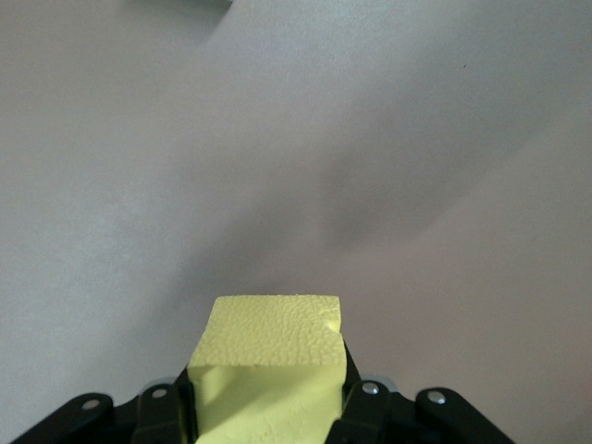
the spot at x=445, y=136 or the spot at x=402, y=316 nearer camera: the spot at x=445, y=136
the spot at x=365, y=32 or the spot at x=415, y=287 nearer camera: the spot at x=365, y=32
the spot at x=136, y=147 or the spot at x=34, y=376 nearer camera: the spot at x=136, y=147
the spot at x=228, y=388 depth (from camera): 11.8 cm
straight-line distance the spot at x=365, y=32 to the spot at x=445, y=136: 9.4 cm
